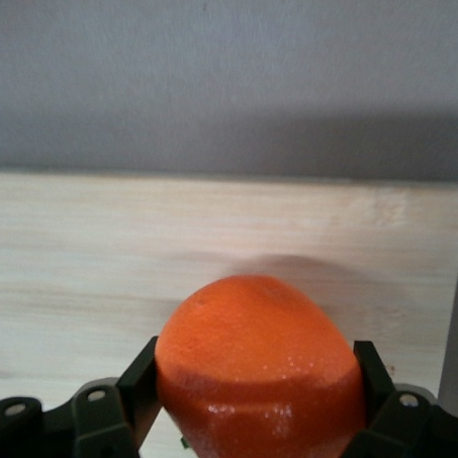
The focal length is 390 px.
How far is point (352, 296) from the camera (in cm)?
17.4
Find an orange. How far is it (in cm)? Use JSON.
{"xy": [258, 381], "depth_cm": 11.6}
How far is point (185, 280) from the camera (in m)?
0.179
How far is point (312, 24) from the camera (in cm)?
15.6
